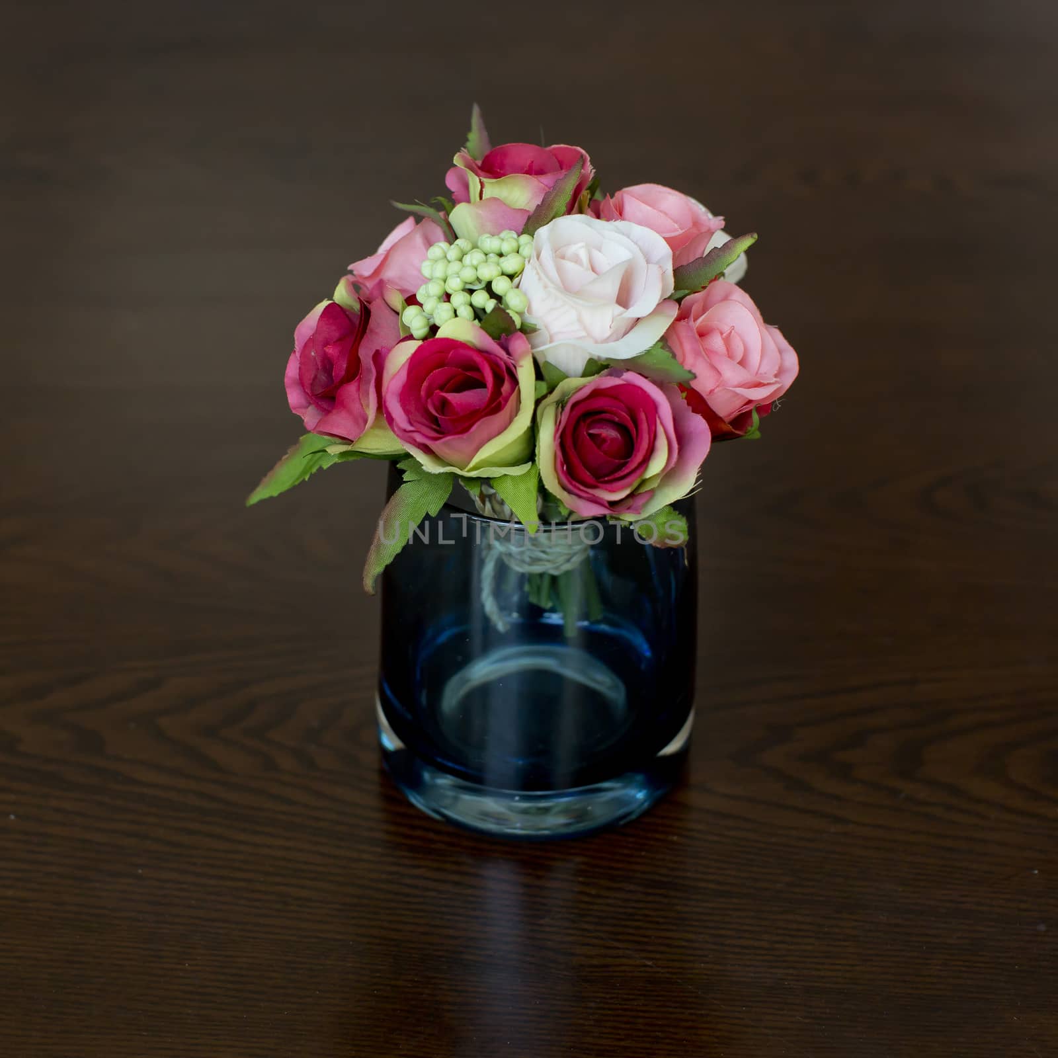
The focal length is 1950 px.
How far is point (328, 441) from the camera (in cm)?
67.2
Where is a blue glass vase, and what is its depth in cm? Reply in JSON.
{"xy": [537, 672], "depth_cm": 72.5}
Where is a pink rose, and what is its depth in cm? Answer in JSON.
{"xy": [619, 444], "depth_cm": 63.3}
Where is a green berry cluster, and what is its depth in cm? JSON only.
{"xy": [470, 280], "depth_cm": 64.2}
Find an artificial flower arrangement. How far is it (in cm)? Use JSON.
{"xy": [535, 352], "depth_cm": 64.5}
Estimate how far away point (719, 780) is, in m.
0.796
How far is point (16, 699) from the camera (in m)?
0.813
